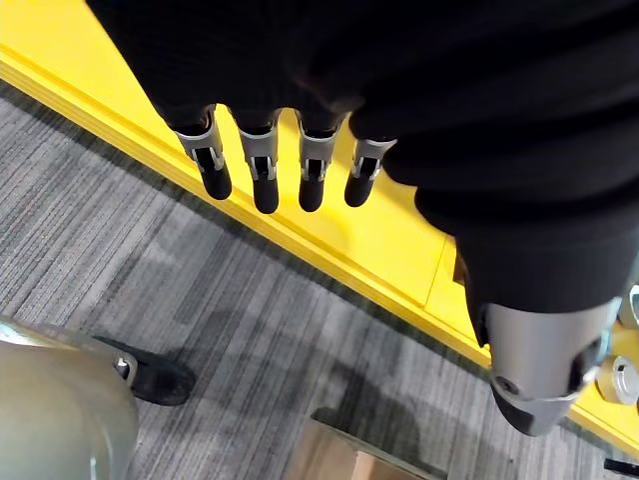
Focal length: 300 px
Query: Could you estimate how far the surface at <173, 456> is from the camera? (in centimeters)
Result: roughly 47.4 centimeters
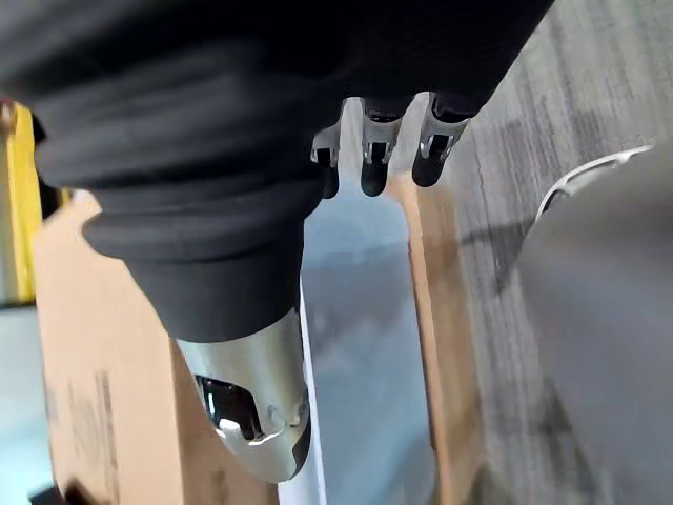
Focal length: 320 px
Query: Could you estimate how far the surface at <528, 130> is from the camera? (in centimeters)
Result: roughly 54.1 centimeters
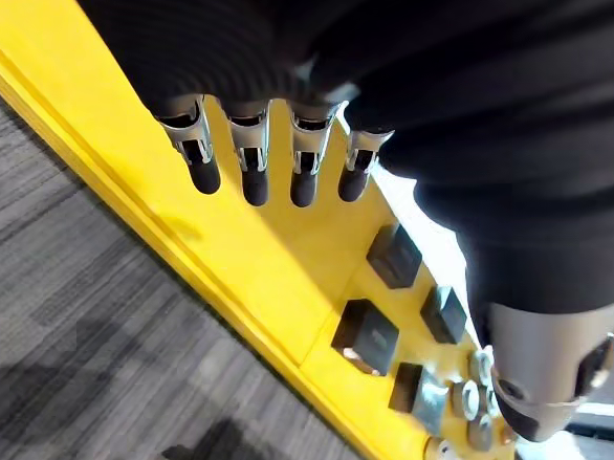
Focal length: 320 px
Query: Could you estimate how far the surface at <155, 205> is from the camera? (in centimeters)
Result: roughly 42.6 centimeters
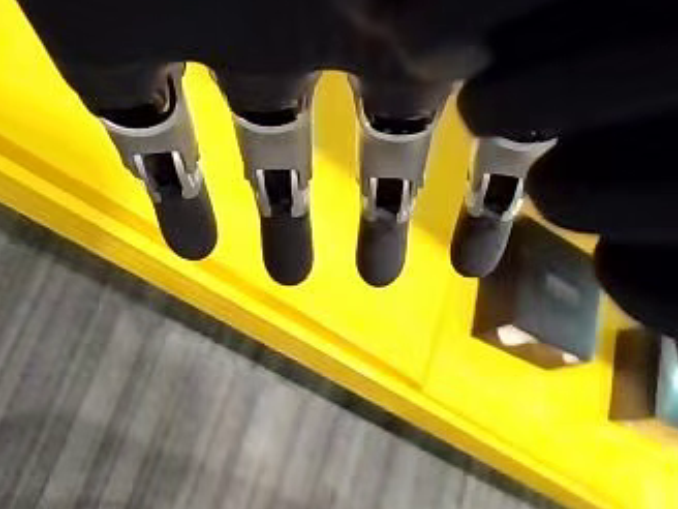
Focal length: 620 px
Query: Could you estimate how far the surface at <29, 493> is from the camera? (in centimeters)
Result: roughly 53.9 centimeters
